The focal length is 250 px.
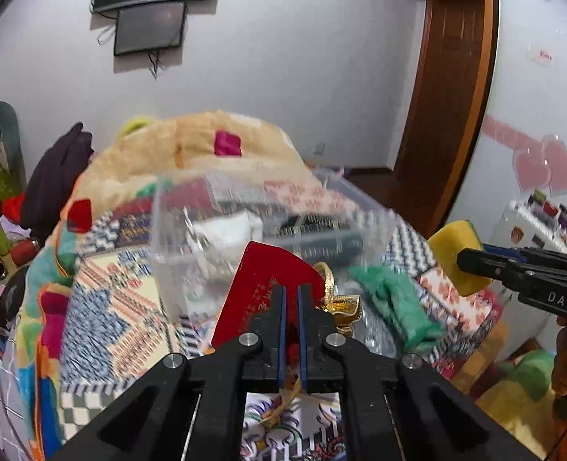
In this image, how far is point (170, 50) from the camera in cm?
99.5

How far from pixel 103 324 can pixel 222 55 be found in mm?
1493

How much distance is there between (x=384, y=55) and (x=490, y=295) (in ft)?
6.692

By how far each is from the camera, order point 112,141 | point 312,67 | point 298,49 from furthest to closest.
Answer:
1. point 312,67
2. point 298,49
3. point 112,141

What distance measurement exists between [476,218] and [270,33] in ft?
5.235

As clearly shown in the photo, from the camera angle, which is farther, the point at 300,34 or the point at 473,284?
the point at 300,34

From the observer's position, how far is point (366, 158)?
208.8 centimetres

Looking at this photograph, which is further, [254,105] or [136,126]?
[254,105]

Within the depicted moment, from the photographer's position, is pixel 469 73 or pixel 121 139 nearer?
pixel 121 139

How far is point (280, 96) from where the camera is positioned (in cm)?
145.2

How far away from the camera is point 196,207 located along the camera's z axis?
0.316 metres

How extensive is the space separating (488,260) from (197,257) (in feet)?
0.712

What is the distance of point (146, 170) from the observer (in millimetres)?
580

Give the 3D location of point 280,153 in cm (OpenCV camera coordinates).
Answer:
(-1.0, -24.9, 76.8)

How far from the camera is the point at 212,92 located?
4.138 ft

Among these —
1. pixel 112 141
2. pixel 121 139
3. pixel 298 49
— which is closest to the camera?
pixel 121 139

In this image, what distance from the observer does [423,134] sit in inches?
69.33

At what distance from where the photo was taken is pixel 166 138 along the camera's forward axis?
0.607 metres

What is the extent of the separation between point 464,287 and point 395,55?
222.3 cm

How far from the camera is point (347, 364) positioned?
64 millimetres

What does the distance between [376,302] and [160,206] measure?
0.224 m

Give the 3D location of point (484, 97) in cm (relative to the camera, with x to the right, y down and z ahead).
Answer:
(97.4, -65.8, 75.4)

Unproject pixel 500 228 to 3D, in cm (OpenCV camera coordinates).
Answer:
(68.5, -0.7, 54.5)
